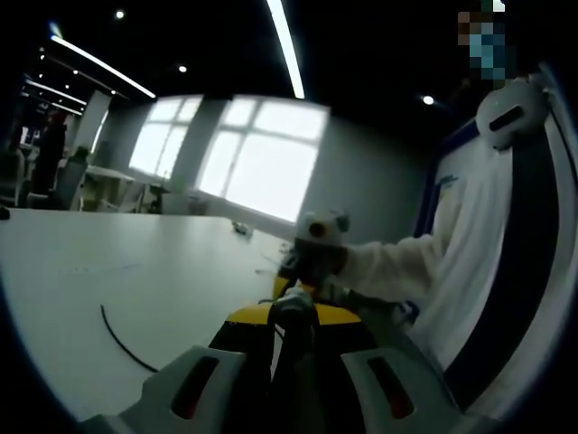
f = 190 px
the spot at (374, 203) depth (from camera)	2.28 m.
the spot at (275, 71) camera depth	2.15 m.
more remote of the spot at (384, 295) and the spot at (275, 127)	The spot at (275, 127).
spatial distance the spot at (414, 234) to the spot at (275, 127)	2.42 m.
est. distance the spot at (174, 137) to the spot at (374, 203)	3.40 m.
